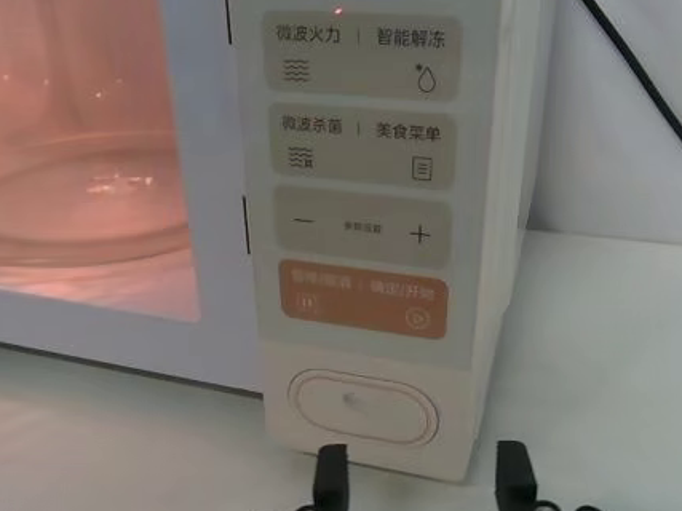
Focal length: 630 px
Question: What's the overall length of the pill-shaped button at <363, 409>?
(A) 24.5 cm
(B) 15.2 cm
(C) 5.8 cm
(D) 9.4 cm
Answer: C

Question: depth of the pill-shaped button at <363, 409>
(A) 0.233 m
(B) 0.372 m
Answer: A

